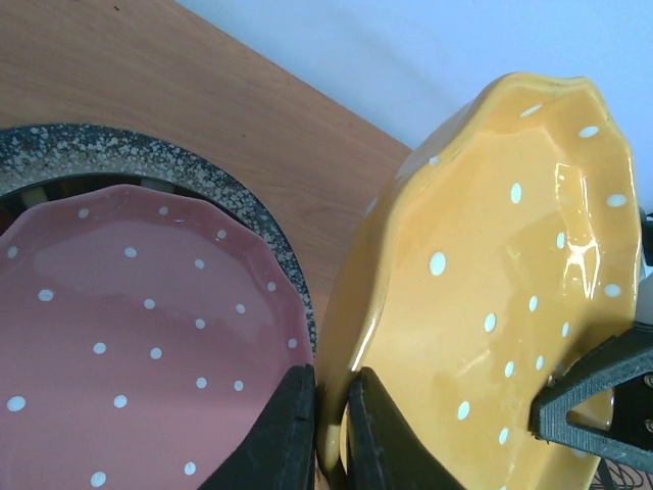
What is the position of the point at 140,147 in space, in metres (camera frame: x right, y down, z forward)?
(-0.138, -0.074, 0.298)

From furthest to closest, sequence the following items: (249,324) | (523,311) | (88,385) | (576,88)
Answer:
(249,324)
(88,385)
(523,311)
(576,88)

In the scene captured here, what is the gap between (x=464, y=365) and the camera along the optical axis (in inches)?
5.49

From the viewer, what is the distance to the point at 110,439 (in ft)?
0.643

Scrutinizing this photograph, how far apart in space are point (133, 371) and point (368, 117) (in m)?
0.481

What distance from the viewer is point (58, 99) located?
0.289m

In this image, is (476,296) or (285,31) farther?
(285,31)

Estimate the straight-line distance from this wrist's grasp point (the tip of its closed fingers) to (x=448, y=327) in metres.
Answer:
0.056

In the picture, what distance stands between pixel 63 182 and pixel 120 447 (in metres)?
0.151

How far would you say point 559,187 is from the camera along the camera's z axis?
6.52 inches

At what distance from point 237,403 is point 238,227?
0.117 metres

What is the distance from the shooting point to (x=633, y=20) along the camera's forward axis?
1.554 ft

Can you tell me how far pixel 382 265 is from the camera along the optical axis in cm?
8.3

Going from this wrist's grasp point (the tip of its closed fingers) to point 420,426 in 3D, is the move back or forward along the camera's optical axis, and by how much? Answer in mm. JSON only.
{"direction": "forward", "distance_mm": 33}

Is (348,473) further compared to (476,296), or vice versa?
(476,296)

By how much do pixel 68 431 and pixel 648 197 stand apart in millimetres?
1009

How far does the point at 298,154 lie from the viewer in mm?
444

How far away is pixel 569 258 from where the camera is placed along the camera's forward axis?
0.179 m

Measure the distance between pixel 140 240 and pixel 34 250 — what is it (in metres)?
0.056

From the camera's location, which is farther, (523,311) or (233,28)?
(233,28)

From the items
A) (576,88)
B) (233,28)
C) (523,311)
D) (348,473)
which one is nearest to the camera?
(348,473)

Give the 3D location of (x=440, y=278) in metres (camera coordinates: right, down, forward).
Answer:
(0.038, 0.010, 0.129)

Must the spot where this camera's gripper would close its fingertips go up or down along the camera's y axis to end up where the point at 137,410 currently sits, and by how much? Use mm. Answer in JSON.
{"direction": "down", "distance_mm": 52}

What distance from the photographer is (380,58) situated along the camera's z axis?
50.0 centimetres

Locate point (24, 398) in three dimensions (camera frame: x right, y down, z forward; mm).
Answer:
(-137, 70, 182)

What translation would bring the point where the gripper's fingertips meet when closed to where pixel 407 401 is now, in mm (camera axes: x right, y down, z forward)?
(25, 13, 28)

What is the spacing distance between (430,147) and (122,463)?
0.675ft
